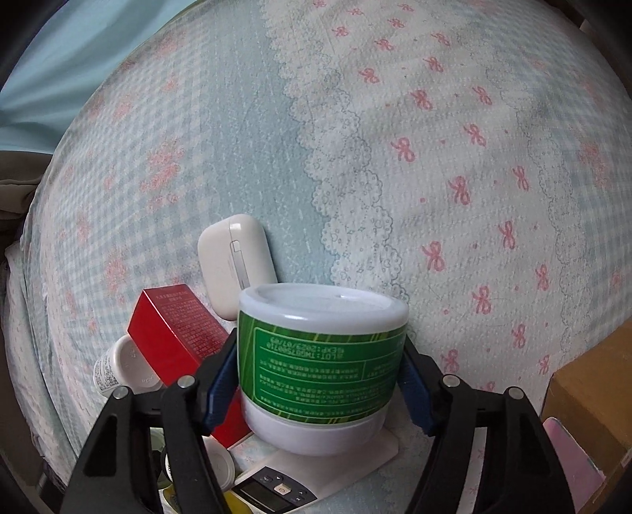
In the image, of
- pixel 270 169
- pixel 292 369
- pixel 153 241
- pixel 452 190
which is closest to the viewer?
pixel 292 369

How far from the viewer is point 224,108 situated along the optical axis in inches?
5.50

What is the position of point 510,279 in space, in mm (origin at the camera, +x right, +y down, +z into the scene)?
(110, 5, 105)

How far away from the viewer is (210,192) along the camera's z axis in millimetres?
143

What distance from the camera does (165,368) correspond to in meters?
0.12

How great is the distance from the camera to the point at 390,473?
12.5cm

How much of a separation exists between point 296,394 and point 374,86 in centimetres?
16.6

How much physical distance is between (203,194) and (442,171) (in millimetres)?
148

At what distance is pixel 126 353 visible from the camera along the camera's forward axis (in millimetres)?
130

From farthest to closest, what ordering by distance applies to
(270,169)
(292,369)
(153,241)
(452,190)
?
1. (153,241)
2. (270,169)
3. (452,190)
4. (292,369)

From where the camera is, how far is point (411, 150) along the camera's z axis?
0.12 m

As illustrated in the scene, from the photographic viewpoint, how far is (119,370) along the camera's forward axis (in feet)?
0.39

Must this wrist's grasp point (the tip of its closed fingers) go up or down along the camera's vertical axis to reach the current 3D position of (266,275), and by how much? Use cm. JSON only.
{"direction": "up", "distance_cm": 3.4}

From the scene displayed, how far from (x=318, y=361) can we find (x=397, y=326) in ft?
0.10

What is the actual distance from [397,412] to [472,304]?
0.08m

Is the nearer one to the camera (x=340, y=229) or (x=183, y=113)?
(x=340, y=229)

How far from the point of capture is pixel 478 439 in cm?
11.0

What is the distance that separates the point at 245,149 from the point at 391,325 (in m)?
0.13

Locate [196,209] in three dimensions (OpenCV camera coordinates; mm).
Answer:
(-81, -41, 146)

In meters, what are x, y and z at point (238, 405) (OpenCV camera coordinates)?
(-0.040, 0.070, 0.106)

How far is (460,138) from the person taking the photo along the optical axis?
0.352 feet

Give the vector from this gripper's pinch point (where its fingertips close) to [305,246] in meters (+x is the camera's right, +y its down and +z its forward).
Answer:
(-0.007, -0.049, 0.003)

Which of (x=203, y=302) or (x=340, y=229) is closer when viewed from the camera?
(x=340, y=229)

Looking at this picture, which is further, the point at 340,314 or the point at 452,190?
the point at 452,190

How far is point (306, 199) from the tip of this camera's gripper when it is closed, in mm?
76

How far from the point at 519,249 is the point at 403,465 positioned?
16.2cm

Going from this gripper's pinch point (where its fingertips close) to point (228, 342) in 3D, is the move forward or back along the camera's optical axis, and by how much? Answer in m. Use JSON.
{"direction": "back", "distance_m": 0.035}
